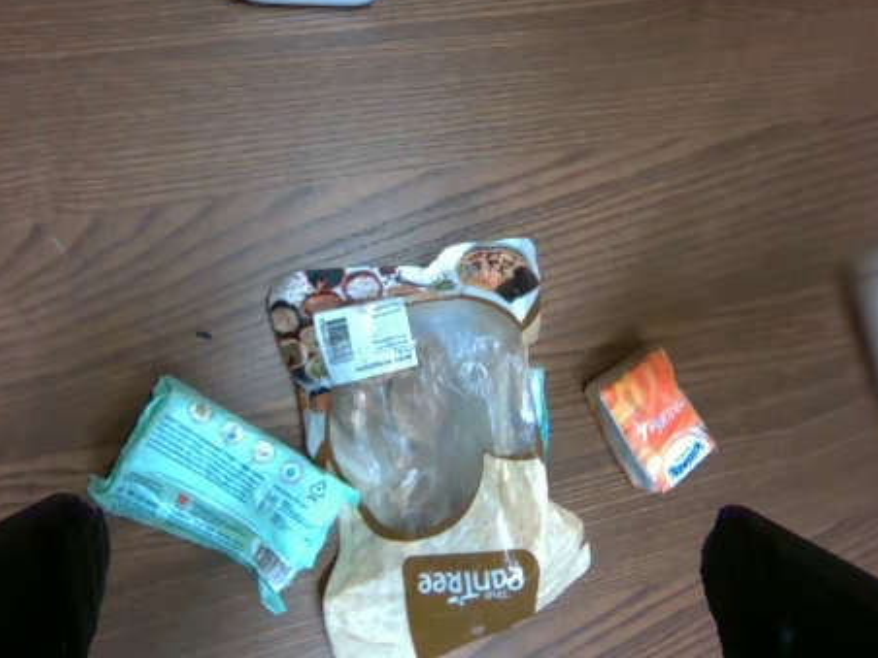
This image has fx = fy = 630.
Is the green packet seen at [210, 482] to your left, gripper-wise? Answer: Yes.
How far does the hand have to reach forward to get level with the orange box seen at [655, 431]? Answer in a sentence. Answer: The orange box seen at [655, 431] lies ahead of the gripper tips, along the gripper axis, by 23.7 cm.
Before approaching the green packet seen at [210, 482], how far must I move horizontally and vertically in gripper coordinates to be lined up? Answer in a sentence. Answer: To line the gripper up with the green packet seen at [210, 482] in its own frame, it should move 9.7 cm left and 14.9 cm down.
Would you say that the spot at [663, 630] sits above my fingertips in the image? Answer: No.
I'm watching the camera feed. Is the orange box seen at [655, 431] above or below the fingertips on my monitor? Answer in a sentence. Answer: The orange box seen at [655, 431] appears above the fingertips in the picture.
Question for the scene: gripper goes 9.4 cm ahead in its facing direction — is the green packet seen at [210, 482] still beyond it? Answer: Yes.
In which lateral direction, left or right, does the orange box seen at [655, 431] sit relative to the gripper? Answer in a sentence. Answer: The orange box seen at [655, 431] lies to the gripper's right.
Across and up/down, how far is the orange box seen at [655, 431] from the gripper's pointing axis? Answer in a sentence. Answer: Aligning the claw with the orange box seen at [655, 431] in the gripper's frame takes 15.3 cm right and 16.0 cm down.
